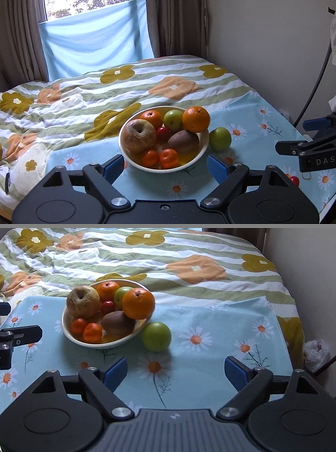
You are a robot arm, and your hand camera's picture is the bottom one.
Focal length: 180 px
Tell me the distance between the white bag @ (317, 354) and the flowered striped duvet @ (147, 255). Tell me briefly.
Looks like 39.2 inches.
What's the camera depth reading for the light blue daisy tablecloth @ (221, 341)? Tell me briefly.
Roughly 13.7 inches from the viewpoint.
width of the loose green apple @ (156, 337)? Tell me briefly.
Maybe 2.1 inches.
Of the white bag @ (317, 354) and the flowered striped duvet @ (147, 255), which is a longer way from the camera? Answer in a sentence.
The flowered striped duvet is farther.
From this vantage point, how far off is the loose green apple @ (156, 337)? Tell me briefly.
Depth: 11.9 inches.
